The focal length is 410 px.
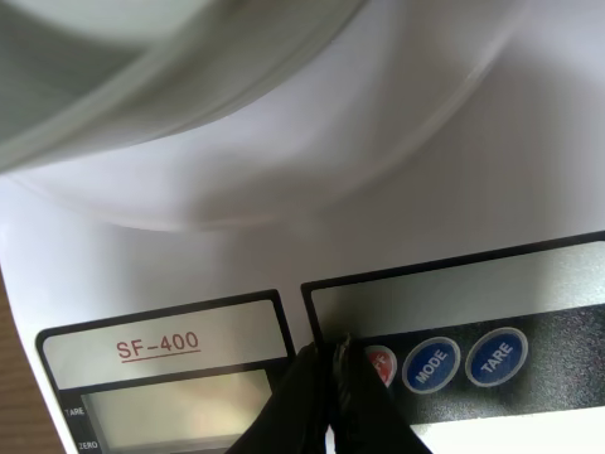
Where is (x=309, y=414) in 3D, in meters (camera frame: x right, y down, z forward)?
(0.001, 0.031, 0.068)

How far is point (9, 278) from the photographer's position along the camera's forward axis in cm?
11.1

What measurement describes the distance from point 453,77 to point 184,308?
3.09 inches

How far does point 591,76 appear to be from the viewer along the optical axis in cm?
7.3

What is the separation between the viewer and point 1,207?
0.110m

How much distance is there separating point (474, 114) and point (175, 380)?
9.4 cm

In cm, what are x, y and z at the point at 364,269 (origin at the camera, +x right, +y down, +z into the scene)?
(1.4, 0.9, 8.9)

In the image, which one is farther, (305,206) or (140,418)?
(140,418)

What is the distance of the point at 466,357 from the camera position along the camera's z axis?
8.8 cm

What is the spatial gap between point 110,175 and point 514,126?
0.281 feet

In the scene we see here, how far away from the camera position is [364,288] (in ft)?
0.295

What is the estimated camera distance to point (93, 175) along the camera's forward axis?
93 millimetres

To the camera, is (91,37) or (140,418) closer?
(91,37)

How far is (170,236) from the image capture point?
0.322ft

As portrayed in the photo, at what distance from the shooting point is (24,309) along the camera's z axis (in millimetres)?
111

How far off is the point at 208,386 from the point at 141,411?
0.070 ft

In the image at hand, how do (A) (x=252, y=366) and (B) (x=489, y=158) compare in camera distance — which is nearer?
(B) (x=489, y=158)

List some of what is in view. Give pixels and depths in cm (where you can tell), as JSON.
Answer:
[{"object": "white scale", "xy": [533, 189], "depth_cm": 7.8}, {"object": "red button", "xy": [378, 366]}]
